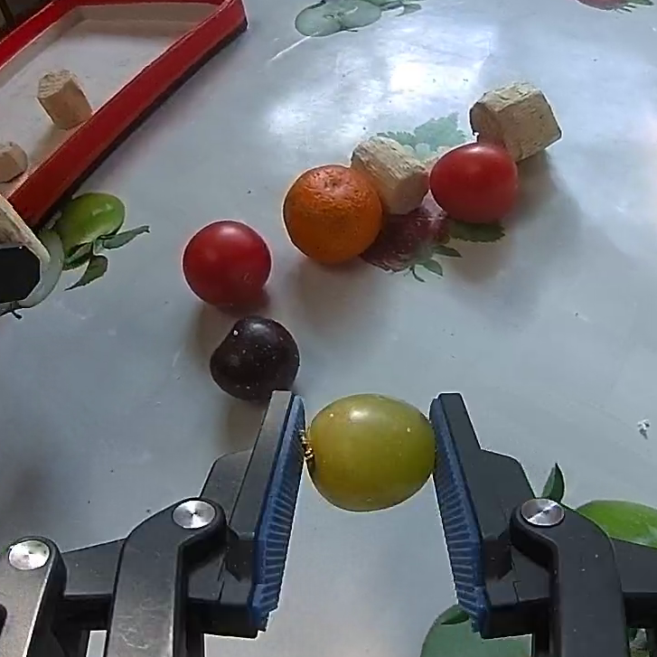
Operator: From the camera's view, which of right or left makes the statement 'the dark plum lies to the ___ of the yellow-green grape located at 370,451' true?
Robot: left
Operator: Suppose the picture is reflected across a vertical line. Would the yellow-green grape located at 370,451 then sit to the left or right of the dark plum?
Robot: left
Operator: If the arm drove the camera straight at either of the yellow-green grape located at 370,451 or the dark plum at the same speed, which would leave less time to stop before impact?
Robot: the yellow-green grape
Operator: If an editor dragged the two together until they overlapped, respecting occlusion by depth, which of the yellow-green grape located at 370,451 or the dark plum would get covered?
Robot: the dark plum
